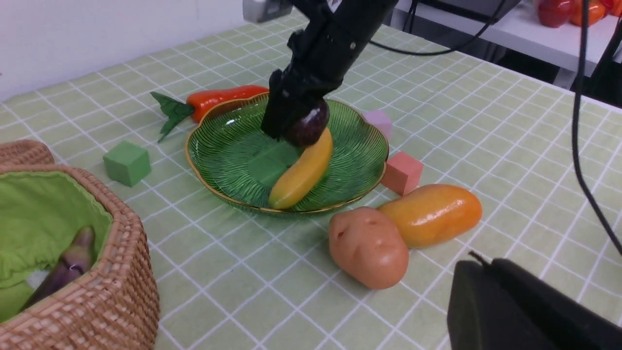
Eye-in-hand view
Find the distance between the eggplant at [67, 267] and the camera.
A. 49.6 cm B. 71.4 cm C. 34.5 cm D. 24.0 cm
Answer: C. 34.5 cm
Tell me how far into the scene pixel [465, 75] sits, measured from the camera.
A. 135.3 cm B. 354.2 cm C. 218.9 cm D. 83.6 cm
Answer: D. 83.6 cm
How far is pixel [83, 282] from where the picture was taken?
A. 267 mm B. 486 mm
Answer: A. 267 mm
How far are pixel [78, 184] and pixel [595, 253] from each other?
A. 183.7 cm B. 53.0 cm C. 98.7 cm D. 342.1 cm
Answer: B. 53.0 cm
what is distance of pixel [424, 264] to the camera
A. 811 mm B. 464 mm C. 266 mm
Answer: B. 464 mm
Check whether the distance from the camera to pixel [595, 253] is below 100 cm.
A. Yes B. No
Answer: A. Yes
